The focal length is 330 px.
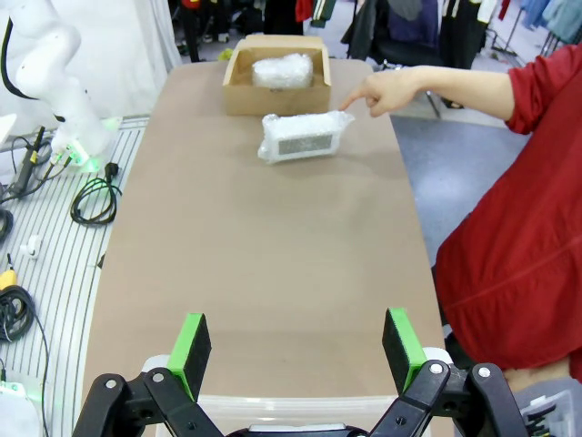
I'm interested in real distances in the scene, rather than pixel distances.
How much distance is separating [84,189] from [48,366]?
0.469m

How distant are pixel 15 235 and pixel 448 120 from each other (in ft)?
8.333

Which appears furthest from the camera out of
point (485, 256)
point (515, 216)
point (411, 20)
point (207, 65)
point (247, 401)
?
point (411, 20)

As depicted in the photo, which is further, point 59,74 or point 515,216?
point 59,74

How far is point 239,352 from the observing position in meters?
0.476

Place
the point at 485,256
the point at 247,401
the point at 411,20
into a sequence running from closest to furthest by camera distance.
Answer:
the point at 247,401, the point at 485,256, the point at 411,20

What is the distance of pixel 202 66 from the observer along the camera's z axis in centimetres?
89.3

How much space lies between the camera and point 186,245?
22.58 inches

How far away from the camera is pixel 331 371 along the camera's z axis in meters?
0.462

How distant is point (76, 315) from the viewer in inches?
24.65

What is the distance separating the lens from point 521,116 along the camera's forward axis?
0.471 metres

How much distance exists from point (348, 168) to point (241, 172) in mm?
220

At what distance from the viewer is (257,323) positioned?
1.645 feet

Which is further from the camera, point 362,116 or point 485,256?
point 362,116

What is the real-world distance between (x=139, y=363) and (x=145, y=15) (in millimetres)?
1824

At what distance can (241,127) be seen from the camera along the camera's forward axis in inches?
29.02

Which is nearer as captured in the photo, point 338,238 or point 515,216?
point 515,216

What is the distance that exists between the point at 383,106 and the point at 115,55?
1.738 meters

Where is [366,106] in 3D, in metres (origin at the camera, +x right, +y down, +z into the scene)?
(0.187, -0.298, 0.784)

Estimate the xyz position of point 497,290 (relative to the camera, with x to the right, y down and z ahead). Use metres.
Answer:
(0.362, 0.114, 0.497)

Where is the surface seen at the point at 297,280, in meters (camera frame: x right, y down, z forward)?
(0.010, 0.090, 0.541)

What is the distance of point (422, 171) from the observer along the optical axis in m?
1.872

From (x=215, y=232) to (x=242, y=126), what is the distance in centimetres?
28.6
